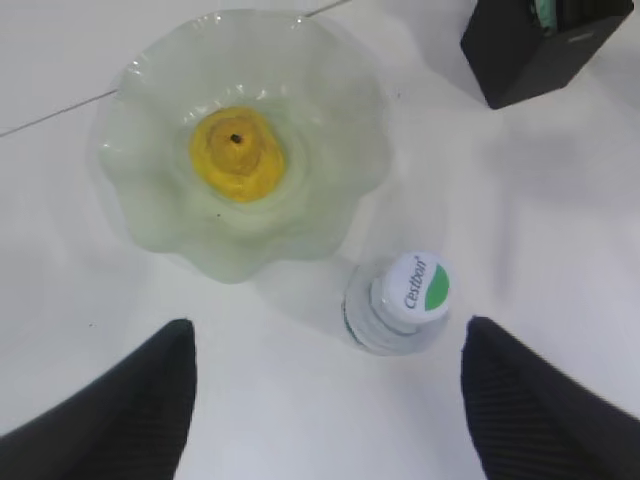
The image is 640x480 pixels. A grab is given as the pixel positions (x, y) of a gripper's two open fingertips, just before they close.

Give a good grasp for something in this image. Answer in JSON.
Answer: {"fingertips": [[369, 249], [428, 350]]}

